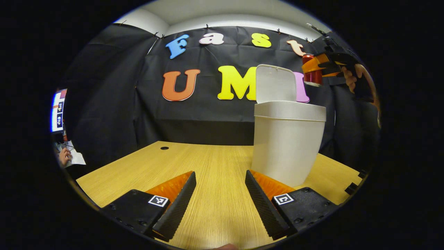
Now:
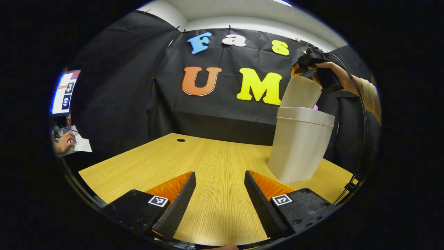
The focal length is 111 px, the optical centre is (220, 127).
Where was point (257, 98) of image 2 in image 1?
[240, 96]
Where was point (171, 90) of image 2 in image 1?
[152, 98]
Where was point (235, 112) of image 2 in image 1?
[217, 113]
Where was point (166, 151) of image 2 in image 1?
[147, 160]
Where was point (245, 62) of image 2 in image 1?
[224, 60]
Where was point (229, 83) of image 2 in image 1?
[209, 83]
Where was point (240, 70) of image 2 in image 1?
[219, 68]
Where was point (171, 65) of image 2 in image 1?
[151, 73]
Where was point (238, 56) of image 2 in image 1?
[216, 55]
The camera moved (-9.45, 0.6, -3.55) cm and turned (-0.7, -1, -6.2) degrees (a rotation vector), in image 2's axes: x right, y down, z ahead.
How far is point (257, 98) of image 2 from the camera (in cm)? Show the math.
In image 1: (240, 96)
Lens distortion: too large to triangulate
Depth by eye ≈ 72.3 cm
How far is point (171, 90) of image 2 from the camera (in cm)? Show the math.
In image 1: (152, 98)
Lens distortion: too large to triangulate
Depth by eye ≈ 73.3 cm
